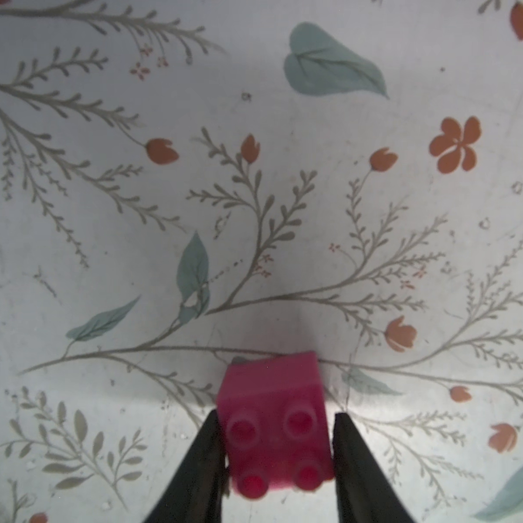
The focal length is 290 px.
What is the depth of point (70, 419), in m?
0.106
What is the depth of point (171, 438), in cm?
10.8
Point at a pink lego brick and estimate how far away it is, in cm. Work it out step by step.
Pixel: (269, 402)
Endpoints: (223, 435), (326, 418)
Apparent span = sqrt((326 - 223)^2 + (435 - 418)^2) = 104 px
Real span ≈ 2.9 cm
Depth = focal length * real span / apparent span = 290 * 2.9 / 104 = 8.1 cm
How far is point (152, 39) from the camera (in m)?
0.087
